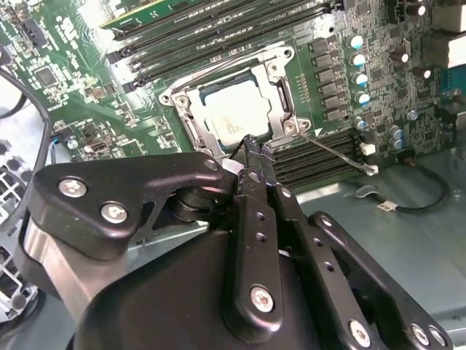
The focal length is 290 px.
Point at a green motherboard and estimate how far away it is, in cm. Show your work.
Pixel: (135, 78)
Edges: (34, 90), (439, 90)
Span in pixels = 439 − 34 = 405 px
Actual span ≈ 30.2 cm
Distance = focal length × actual span ÷ span in pixels = 290 × 30.2 ÷ 405 = 21.6 cm
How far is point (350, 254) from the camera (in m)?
0.102
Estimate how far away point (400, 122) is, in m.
0.228
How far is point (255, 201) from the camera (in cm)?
10.0
